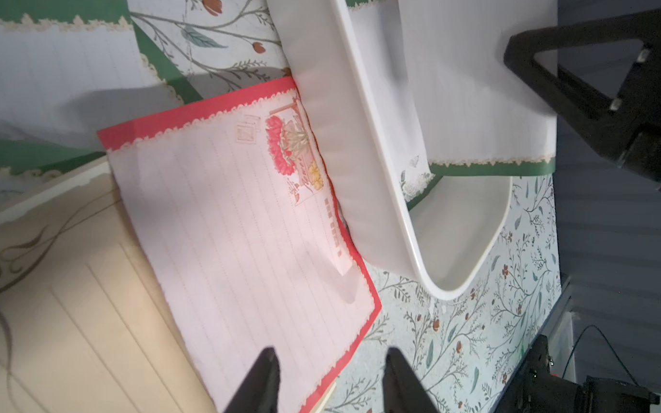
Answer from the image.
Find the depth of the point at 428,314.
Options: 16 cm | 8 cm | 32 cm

32 cm

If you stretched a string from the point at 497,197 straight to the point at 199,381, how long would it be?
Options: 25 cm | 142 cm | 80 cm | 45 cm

25 cm

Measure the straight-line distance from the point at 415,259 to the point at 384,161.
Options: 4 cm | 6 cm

6 cm

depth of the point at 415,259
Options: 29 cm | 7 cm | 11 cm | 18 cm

18 cm

